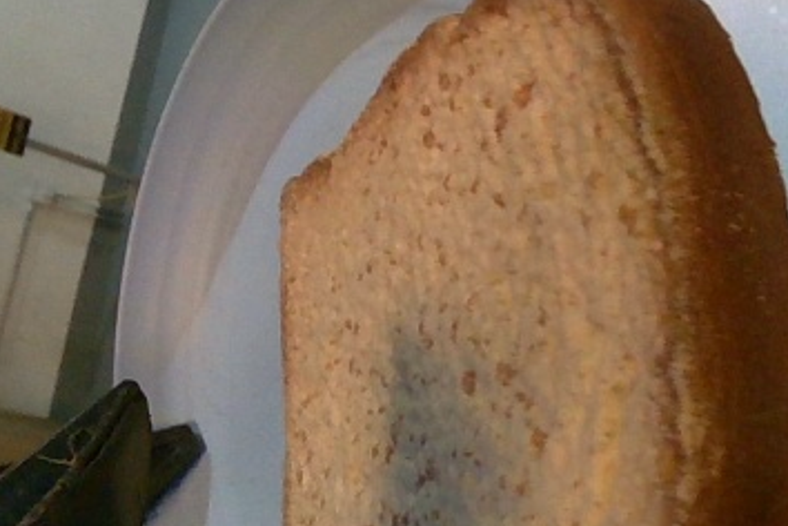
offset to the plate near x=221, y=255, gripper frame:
left by 7.9 cm, down by 8.2 cm, forward by 16.4 cm
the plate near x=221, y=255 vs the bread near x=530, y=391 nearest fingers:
the bread
